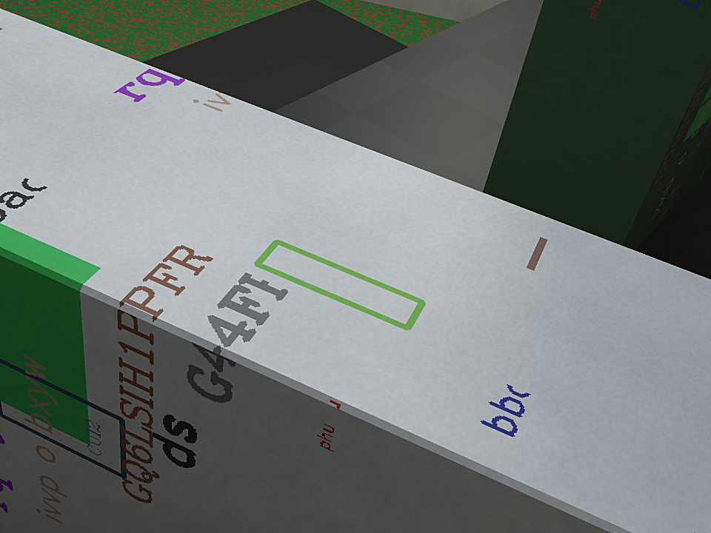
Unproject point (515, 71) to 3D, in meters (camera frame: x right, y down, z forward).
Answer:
(0.075, -0.092, 0.407)

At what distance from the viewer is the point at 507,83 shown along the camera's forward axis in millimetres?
397

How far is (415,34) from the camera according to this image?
2.527 metres

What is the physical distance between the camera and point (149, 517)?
0.513 ft

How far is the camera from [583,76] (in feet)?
0.879

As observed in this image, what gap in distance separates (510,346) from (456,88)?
0.889ft

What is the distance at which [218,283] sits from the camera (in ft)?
0.430

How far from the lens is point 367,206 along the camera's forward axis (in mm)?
152

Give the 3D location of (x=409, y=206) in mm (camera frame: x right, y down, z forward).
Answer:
(10, -11, 154)

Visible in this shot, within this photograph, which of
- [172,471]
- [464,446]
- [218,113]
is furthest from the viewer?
[218,113]

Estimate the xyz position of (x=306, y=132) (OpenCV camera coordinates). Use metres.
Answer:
(-0.010, -0.026, 0.167)

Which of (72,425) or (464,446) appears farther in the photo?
(72,425)

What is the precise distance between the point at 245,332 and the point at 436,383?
0.028m

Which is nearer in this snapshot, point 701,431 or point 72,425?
point 701,431

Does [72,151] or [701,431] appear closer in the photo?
[701,431]

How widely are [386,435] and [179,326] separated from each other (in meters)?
0.033

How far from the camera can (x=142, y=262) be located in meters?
0.132

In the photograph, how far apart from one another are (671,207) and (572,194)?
0.063 meters

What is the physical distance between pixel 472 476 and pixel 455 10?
8.689 feet

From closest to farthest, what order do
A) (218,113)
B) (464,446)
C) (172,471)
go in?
(464,446)
(172,471)
(218,113)

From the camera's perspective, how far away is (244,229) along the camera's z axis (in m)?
0.142

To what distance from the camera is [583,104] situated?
0.272m

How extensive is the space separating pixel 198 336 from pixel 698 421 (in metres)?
0.073
